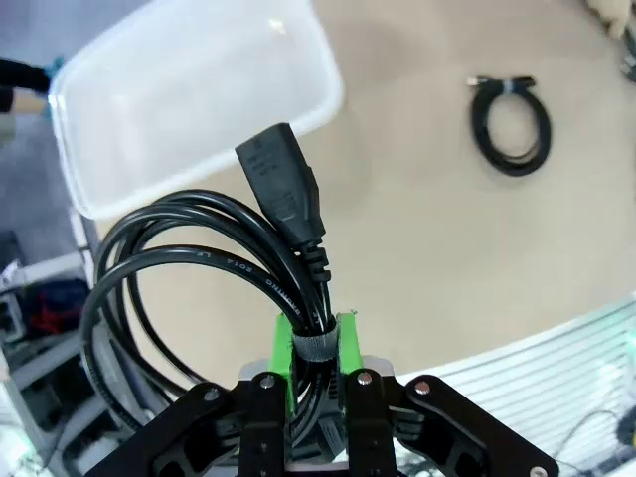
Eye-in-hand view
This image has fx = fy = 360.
Input: How far off is the chunky black socket plug located at column 283, row 184 from whoever took this picture? Reply in plain English.
Output: 120 mm from the camera.
Input: Estimate the camera's range to the spot at column 410, row 462. Reply in plain English.
Output: The camera is 634 mm from the spot at column 410, row 462.
Input: Of the spot at column 597, row 236 and the spot at column 87, row 357, is the latter farther from the camera?
Output: no
Input: Say the depth of the spot at column 182, row 271. Reply in plain English.
Output: 479 mm.
Input: Give me the depth of the spot at column 419, row 84. Reply in plain English.
Output: The spot at column 419, row 84 sits about 407 mm away.
Input: From this vantage point, how far off is the spot at column 243, row 81? Reply in plain English.
Output: It's roughly 417 mm from the lens.
